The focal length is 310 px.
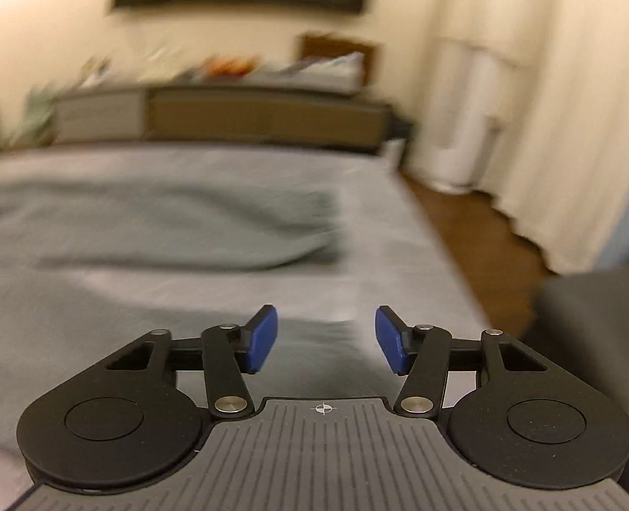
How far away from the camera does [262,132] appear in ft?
4.838

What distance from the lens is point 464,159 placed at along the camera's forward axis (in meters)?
1.557

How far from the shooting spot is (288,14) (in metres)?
1.369

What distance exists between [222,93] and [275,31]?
0.529m

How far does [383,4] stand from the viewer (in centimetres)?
133.8

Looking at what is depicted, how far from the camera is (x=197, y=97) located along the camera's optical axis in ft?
4.332

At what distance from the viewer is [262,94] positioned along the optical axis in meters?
1.367

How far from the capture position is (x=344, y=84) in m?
1.361

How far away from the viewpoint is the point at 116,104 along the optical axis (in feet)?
4.131

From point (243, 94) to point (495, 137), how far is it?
1.369 m

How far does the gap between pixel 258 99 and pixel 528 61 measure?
1.429 metres

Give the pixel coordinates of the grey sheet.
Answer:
[388,263]

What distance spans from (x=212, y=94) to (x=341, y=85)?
627mm

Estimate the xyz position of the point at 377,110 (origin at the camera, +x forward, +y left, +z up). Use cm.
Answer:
(144.2, -30.8, 73.1)

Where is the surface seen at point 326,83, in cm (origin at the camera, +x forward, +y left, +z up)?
(136.6, -5.2, 83.0)
